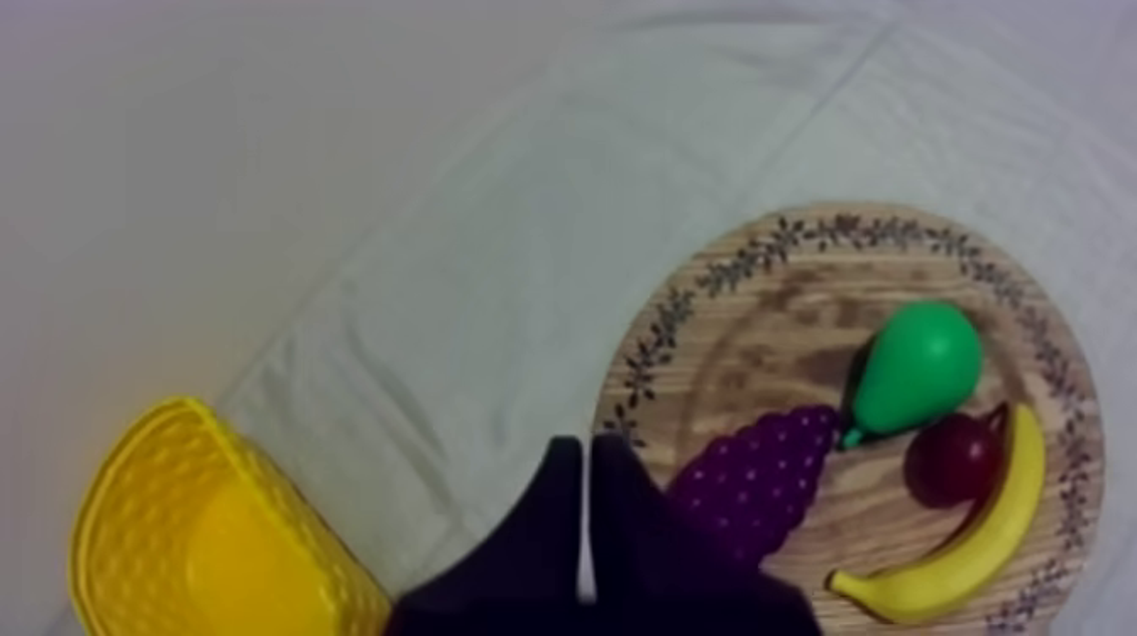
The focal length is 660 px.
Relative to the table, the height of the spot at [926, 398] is 5.0 centimetres.
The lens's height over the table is 39.4 centimetres.
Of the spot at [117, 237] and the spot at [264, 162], the spot at [264, 162] is lower.
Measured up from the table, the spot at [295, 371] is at 0.0 centimetres.
